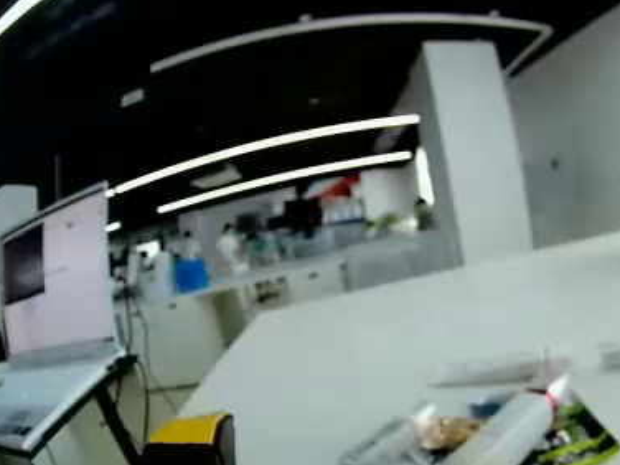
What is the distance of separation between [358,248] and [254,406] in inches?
39.87

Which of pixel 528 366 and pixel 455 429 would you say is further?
pixel 528 366

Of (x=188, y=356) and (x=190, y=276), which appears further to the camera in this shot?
(x=190, y=276)

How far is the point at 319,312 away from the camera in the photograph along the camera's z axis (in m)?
1.016

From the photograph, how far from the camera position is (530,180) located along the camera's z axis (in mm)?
3068

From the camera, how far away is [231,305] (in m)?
3.339

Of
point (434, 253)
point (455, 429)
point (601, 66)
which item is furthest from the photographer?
point (601, 66)

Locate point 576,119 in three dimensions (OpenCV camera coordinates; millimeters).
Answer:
(2173, -1066, 2251)

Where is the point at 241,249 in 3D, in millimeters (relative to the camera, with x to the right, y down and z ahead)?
(-1058, 241, 5290)

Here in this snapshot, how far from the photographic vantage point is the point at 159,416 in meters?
2.181

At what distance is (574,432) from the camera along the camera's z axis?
0.205m

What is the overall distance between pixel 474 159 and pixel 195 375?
288.2cm

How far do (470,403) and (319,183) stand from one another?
5.363 m

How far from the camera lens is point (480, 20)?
2235mm

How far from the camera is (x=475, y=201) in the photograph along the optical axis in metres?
2.652

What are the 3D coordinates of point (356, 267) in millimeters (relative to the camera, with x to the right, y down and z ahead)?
(189, 142, 1398)

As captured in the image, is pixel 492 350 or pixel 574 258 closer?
pixel 492 350

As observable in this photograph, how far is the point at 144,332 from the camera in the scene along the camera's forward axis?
256.8cm

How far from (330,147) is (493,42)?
313.6 cm

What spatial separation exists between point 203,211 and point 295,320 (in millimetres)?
5116

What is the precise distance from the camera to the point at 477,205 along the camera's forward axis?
2.651 m

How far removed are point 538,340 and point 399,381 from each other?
223mm

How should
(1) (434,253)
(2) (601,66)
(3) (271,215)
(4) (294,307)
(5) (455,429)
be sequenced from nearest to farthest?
(5) (455,429), (4) (294,307), (1) (434,253), (2) (601,66), (3) (271,215)
